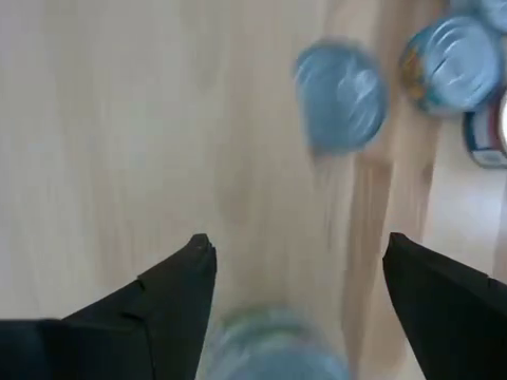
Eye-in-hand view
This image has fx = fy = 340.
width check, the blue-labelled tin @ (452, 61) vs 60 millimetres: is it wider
Yes
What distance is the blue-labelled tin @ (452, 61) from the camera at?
About 28.8 centimetres from the camera.
